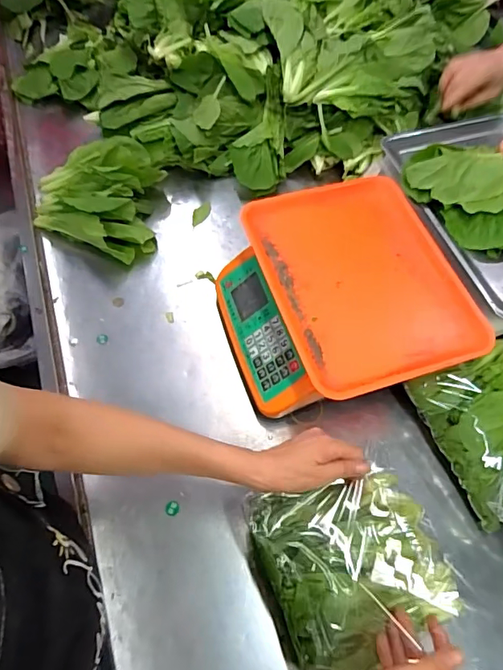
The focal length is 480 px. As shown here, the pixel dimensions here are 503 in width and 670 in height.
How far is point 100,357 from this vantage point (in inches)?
26.40

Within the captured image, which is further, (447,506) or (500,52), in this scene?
(500,52)

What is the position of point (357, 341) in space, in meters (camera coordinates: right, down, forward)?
(0.128, 0.007, 0.579)

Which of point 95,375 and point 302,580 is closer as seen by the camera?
point 302,580

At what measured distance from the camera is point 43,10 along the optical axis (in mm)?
1068

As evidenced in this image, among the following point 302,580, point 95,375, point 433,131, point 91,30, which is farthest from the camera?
point 91,30

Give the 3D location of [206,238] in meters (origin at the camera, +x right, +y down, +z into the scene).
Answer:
(-0.074, -0.159, 0.792)

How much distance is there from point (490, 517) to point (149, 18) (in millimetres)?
983

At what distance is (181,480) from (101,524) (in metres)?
0.103

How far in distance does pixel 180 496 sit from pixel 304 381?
20.7cm

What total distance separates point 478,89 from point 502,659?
0.833m

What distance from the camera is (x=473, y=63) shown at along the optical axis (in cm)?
81.1

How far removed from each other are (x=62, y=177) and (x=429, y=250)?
0.598 metres

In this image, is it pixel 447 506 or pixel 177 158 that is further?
pixel 177 158

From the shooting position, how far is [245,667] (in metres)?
0.500

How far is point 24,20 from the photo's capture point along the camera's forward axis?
103.2cm

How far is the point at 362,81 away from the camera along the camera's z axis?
0.794 meters

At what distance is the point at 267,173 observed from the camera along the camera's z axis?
0.812 metres

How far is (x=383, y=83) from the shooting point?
791mm

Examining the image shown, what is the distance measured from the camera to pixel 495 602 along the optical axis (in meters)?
0.547

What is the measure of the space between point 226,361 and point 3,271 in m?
0.570

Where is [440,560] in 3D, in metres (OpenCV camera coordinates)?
(0.216, 0.257, 0.546)

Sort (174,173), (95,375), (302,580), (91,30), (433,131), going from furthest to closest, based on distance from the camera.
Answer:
(91,30), (174,173), (433,131), (95,375), (302,580)
